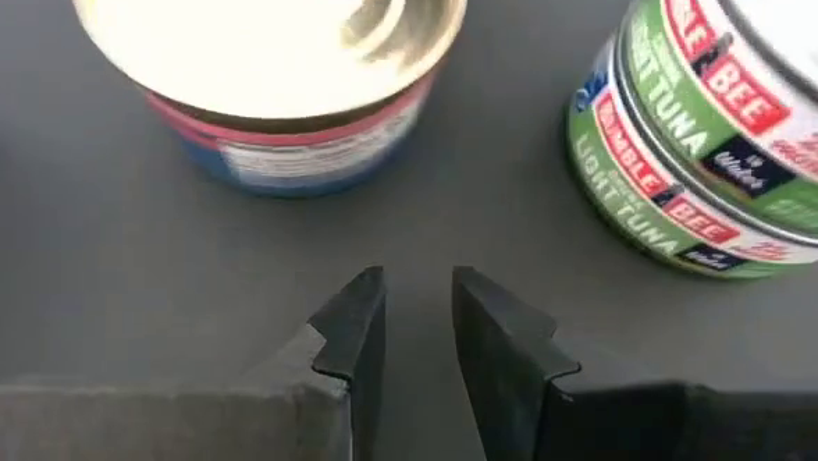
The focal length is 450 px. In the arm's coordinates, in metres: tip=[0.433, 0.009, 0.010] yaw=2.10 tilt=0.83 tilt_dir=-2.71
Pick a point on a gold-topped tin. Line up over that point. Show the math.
Gold-topped tin: at (269, 43)
Where the gripper would land: (410, 305)
Offset right in the picture ≈ -0.036 m
Offset up in the picture ≈ 0.039 m
Picture right, in the arm's axes = (cos(yaw), sin(yaw)) = (cos(2.10), sin(2.10)) = (-0.505, 0.863)
Picture up, in the arm's axes = (-sin(yaw), cos(yaw)) = (-0.863, -0.505)
Move = offset right × picture right + offset up × picture up = -0.036 × (-0.505, 0.863) + 0.039 × (-0.863, -0.505) = (-0.015, -0.051) m
Goal = tip + move = (0.433, 0.009) + (-0.015, -0.051) = (0.418, -0.042) m
Length of the move = √((-0.015)² + (-0.051)²) = 0.053 m
Lined up before moving (within 0.02 m)? 0.053 ≥ 0.02, so no
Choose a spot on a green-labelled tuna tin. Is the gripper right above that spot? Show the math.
Green-labelled tuna tin: at (700, 142)
Where the gripper would land: (410, 305)
Offset right in the picture ≈ 0.054 m
Offset up in the picture ≈ 0.023 m
Picture right, in the arm's axes = (cos(yaw), sin(yaw)) = (cos(2.10), sin(2.10)) = (-0.505, 0.863)
Picture up, in the arm's axes = (-sin(yaw), cos(yaw)) = (-0.863, -0.505)
Move = offset right × picture right + offset up × picture up = 0.054 × (-0.505, 0.863) + 0.023 × (-0.863, -0.505) = (-0.047, 0.035) m
Goal = tip + move = (0.433, 0.009) + (-0.047, 0.035) = (0.386, 0.044) m
Length of the move = √((-0.047)² + 0.035²) = 0.059 m
Lined up (within 0.02 m)? 0.059 ≥ 0.02, so no
